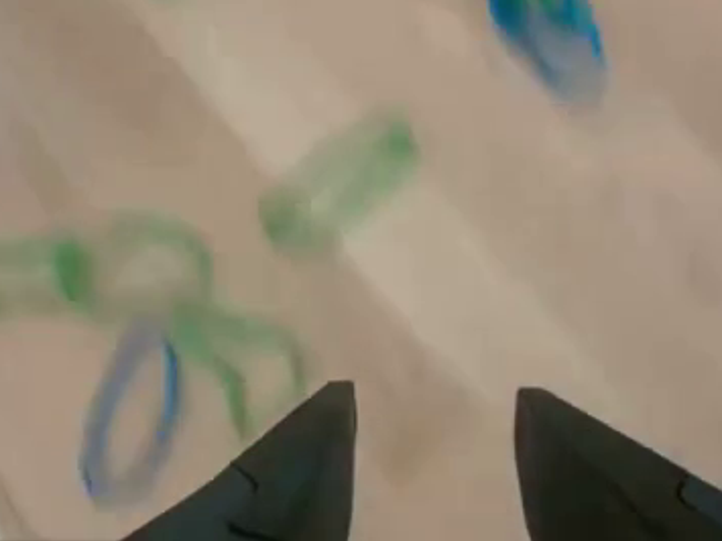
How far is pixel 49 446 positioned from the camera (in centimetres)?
29.9

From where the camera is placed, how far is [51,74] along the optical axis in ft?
1.116

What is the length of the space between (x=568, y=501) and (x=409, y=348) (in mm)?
193

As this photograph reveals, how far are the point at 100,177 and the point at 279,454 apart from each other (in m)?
0.280

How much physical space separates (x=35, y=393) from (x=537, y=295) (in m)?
0.231

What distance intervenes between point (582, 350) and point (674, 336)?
36 millimetres

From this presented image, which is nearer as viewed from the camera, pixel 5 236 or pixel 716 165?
pixel 716 165

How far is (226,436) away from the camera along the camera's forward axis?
0.930 ft

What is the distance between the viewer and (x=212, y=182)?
310 millimetres

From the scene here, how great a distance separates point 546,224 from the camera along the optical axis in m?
0.275

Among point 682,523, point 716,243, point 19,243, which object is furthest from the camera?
point 19,243

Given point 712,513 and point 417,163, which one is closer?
point 712,513

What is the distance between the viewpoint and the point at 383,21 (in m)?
0.309

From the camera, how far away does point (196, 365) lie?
0.293m

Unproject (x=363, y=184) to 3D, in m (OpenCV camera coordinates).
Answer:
(0.001, -0.038, 0.295)

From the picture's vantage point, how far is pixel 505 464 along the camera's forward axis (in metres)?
0.258

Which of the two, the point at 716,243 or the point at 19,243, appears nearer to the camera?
the point at 716,243

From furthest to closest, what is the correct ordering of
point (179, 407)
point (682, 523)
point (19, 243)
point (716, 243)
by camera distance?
point (19, 243) > point (179, 407) > point (716, 243) > point (682, 523)

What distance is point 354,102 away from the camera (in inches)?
11.96

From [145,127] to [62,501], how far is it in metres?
0.177

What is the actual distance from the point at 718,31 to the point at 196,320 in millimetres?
258

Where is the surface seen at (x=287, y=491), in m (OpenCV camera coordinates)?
(-0.008, 0.023, 0.067)

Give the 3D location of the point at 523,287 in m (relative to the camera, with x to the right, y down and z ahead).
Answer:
(0.067, 0.007, 0.271)
